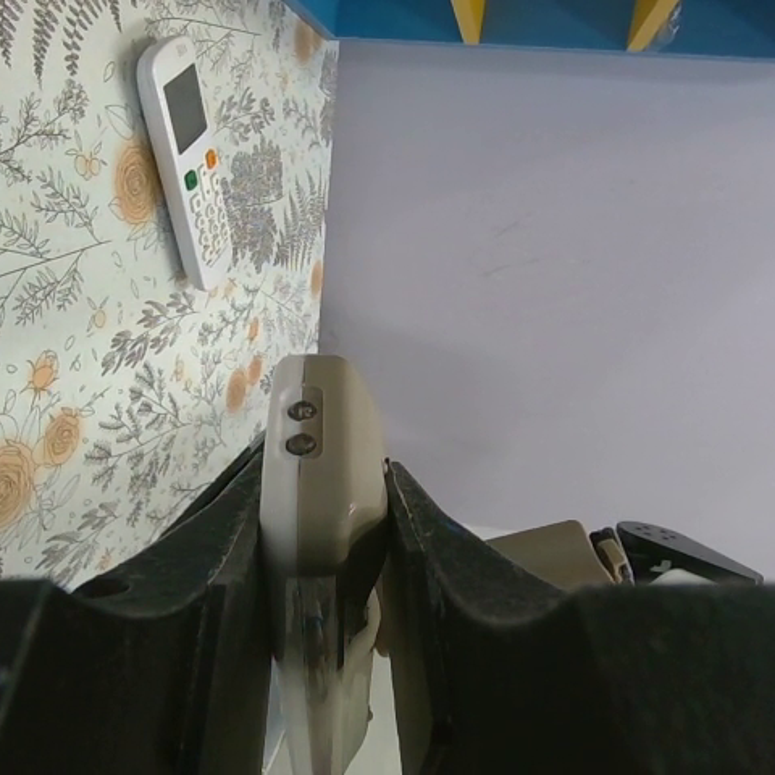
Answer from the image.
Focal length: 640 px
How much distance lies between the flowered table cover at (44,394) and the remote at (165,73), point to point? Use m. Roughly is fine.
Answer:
about 0.17 m
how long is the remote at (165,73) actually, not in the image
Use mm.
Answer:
about 143 mm
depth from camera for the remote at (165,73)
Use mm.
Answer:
about 314 mm
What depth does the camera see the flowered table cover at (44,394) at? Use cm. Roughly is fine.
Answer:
about 30 cm
